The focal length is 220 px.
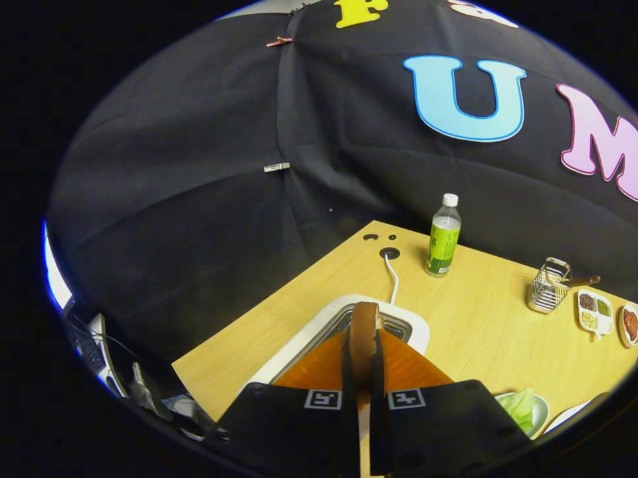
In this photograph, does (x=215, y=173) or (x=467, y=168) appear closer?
(x=467, y=168)

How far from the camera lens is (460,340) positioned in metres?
0.286

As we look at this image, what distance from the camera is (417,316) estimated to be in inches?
7.61

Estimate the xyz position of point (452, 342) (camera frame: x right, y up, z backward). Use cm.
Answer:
(22.6, -21.2, -29.0)

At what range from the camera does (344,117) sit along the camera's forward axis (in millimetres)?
626

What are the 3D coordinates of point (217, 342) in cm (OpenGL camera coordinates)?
(-23.2, -24.5, -38.2)

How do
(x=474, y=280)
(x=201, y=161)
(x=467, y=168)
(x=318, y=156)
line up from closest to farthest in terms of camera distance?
(x=474, y=280) < (x=467, y=168) < (x=201, y=161) < (x=318, y=156)

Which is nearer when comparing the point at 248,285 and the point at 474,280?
the point at 474,280

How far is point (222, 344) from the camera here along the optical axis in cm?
37.8

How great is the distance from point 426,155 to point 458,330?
0.522m

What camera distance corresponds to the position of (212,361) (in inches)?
13.29

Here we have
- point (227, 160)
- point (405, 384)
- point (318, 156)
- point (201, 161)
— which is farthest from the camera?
point (318, 156)

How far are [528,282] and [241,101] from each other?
1075mm

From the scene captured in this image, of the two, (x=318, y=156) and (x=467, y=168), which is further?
(x=318, y=156)

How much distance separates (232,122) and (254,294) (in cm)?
74.0

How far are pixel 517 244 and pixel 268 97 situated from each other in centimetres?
100.8

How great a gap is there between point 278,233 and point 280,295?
15.94 inches

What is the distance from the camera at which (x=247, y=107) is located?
1.964 feet

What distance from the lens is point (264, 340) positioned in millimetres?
381

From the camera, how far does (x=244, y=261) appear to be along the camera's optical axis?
790 mm

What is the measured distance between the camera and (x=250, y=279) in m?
0.819

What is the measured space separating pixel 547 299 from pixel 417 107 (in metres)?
0.652

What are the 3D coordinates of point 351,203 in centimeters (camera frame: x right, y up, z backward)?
(11.7, 15.3, -80.0)
